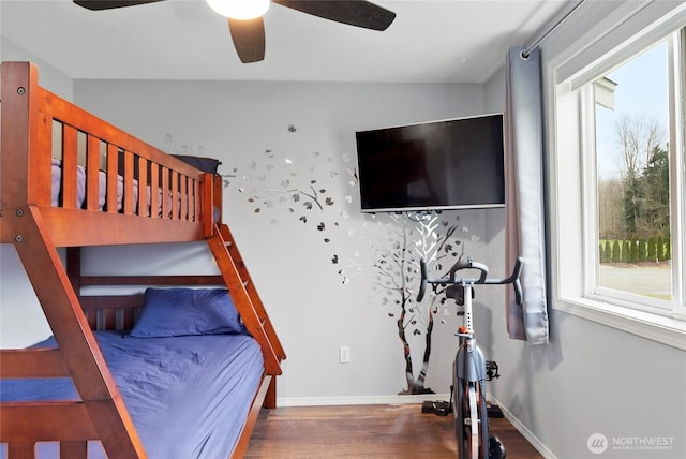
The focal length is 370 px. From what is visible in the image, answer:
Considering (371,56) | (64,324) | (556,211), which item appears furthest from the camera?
(371,56)

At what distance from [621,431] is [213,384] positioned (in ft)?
5.85

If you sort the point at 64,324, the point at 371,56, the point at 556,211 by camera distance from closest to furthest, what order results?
the point at 64,324
the point at 556,211
the point at 371,56

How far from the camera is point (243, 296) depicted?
2352 millimetres

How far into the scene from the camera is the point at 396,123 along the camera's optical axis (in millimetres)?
2979

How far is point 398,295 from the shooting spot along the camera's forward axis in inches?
115

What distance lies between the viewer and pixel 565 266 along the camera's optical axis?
80.7 inches

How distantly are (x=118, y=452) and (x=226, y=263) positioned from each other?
4.91 feet

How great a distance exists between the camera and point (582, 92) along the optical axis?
204 centimetres

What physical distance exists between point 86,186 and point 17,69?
0.37m

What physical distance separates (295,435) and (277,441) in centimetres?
12

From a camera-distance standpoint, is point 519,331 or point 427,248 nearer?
point 519,331

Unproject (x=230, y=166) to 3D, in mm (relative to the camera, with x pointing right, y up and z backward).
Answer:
(-888, 497, -2918)

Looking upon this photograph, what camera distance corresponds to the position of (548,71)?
2109mm

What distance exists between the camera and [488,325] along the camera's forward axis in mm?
2900

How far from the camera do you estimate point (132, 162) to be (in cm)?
145

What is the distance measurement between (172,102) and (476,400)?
2.96 meters

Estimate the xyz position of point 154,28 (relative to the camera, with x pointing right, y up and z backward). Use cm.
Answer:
(-112, 119, -219)

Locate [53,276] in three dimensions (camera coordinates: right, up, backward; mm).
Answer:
(-694, -112, -882)

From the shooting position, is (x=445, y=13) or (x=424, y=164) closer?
(x=445, y=13)

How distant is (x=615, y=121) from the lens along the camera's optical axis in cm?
185

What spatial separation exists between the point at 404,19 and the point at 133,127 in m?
2.20

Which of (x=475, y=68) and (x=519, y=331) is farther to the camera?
(x=475, y=68)
